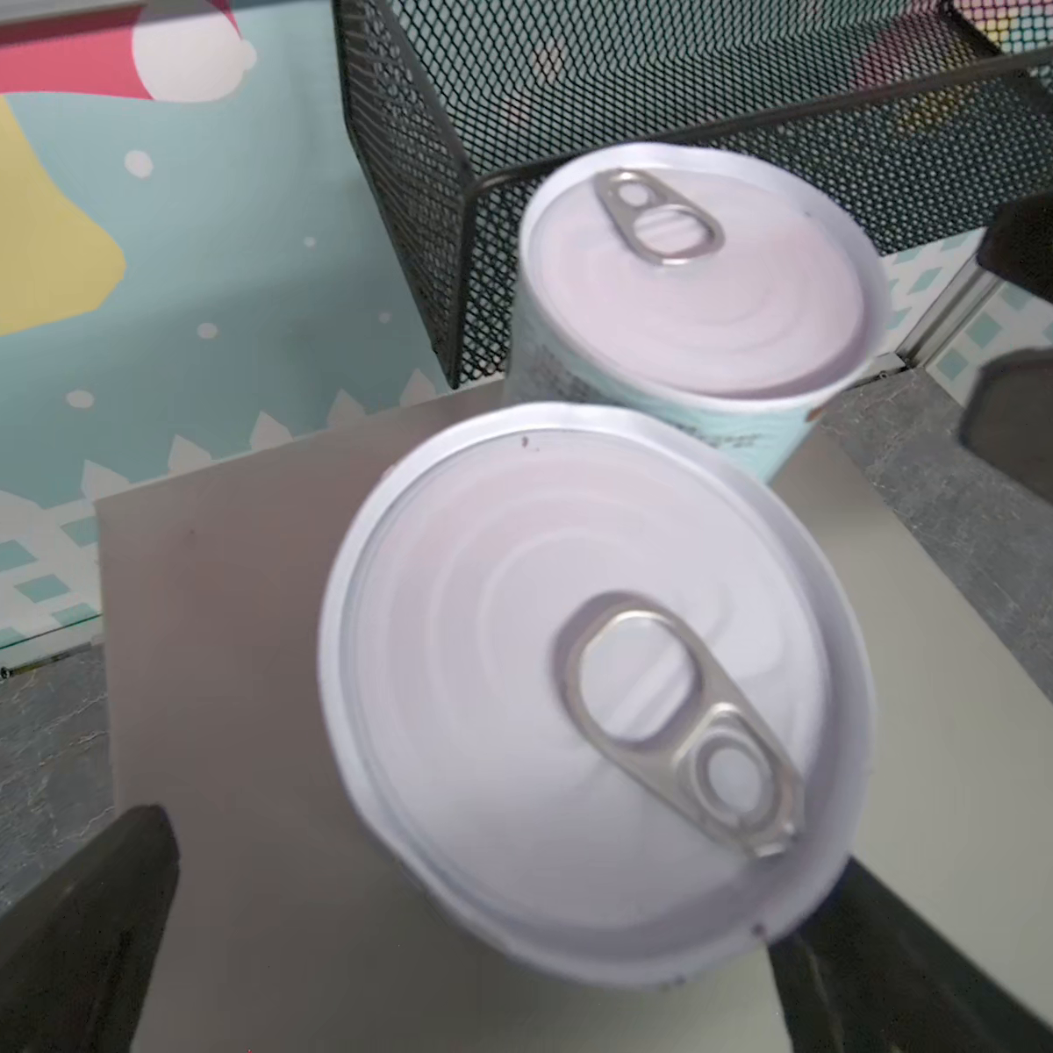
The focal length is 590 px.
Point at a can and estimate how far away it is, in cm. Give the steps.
Pixel: (703, 287)
Opposite edges: (519, 247), (873, 352)
Span in pixels = sqrt((873 - 519)**2 + (352 - 247)**2) = 369 px
Physical span ~ 7.0 cm
Depth = focal length * physical span / span in pixels = 590 * 7.0 / 369 = 11.2 cm
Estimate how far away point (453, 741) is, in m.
0.075
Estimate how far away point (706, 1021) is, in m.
0.110
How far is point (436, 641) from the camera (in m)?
0.081
